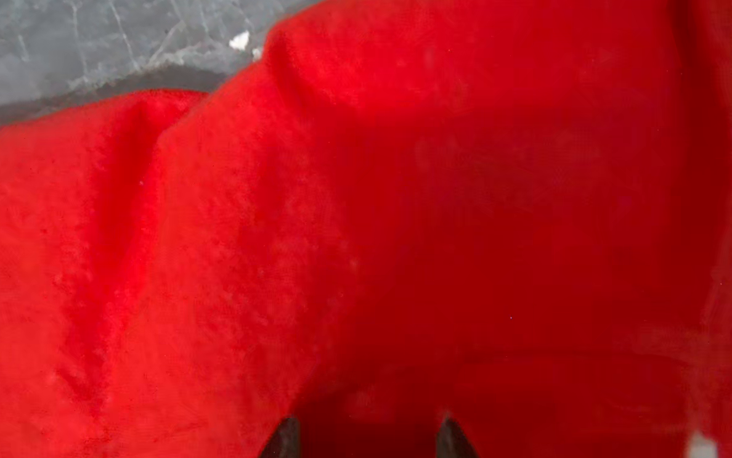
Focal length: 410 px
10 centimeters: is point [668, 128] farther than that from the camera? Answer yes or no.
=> no
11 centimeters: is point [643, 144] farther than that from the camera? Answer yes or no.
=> no
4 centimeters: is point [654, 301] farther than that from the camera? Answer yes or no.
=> yes
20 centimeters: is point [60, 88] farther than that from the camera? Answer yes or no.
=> no
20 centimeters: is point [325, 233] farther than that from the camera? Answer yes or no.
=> no
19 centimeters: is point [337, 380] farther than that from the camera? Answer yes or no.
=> no
